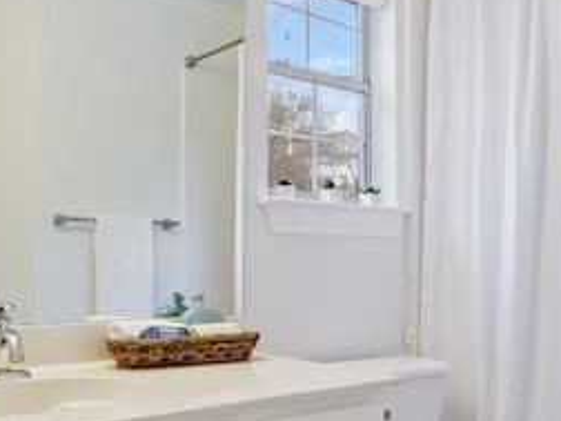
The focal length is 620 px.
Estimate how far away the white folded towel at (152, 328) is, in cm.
145.2
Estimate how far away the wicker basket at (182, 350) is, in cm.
144.5
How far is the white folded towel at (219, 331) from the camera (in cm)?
151.8
